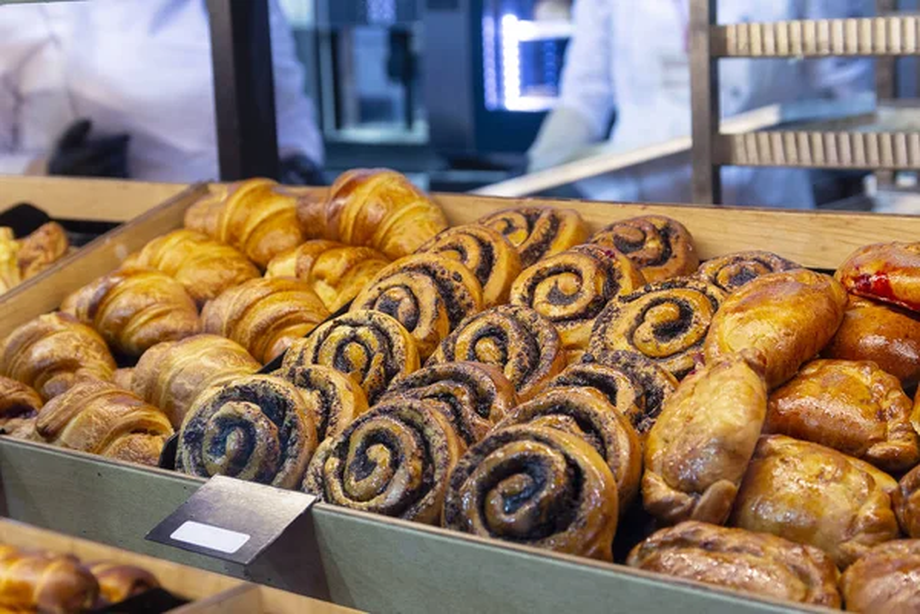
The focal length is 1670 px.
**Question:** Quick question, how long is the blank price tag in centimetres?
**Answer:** Approximately 9.9 cm.

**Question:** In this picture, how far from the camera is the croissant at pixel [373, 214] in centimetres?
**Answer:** I'd say 137.8 cm.

